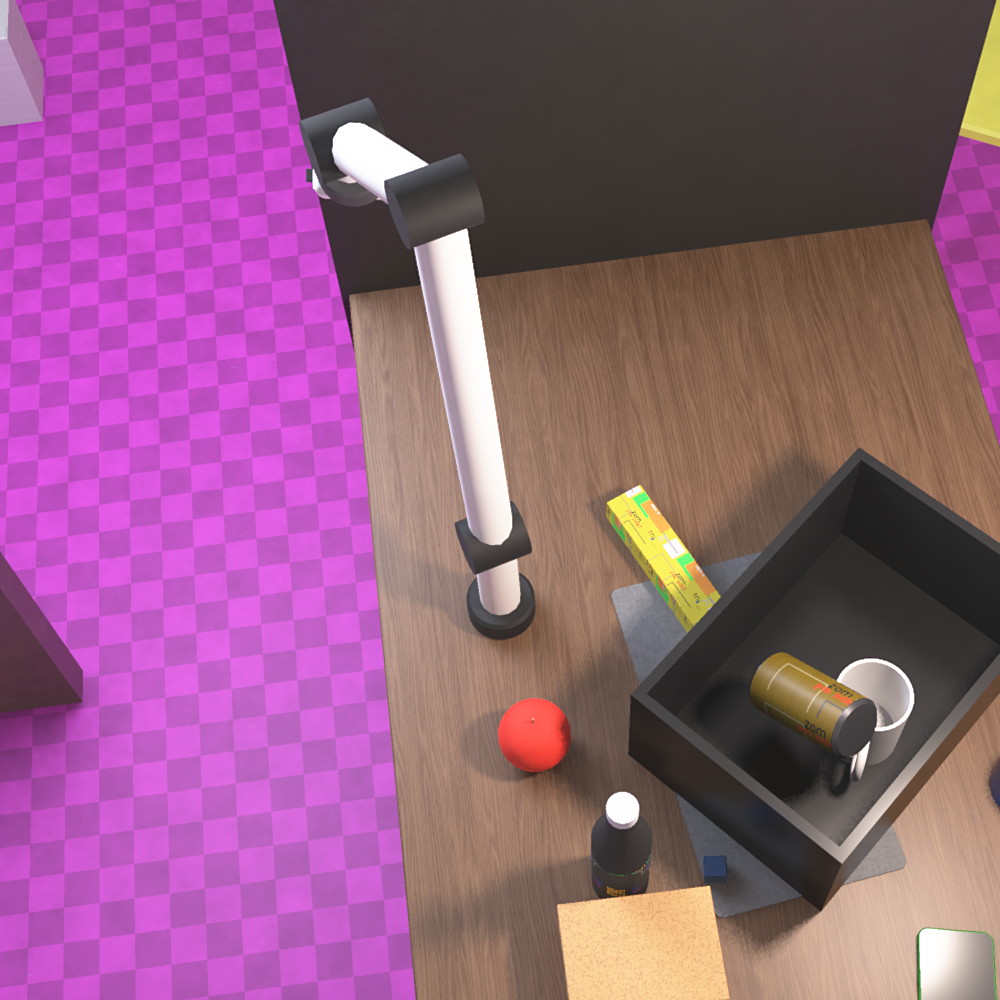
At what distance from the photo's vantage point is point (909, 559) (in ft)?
6.010

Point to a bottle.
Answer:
(620,849)

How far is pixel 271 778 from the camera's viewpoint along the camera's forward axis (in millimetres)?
2690

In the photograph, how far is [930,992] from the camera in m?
1.639

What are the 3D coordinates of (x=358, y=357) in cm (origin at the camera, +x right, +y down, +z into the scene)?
(-17.8, -17.9, 206.1)

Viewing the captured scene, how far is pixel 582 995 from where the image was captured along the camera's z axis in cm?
159.4

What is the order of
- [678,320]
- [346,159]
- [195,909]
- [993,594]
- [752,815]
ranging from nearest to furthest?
[346,159], [752,815], [993,594], [678,320], [195,909]

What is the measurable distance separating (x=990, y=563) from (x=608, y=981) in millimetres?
586

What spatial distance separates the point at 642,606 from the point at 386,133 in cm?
61.1

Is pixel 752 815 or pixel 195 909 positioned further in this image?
pixel 195 909

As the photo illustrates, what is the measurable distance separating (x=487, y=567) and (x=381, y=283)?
54.0 centimetres

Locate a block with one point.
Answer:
(715, 869)

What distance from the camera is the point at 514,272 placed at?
211.1 centimetres

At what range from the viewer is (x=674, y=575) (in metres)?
1.844

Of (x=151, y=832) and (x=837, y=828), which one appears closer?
(x=837, y=828)

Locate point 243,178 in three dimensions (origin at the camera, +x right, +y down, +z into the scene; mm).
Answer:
(-520, -651, 3319)

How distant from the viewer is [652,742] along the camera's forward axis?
5.565 feet

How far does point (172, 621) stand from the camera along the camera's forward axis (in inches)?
111.81

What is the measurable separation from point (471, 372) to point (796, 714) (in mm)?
495
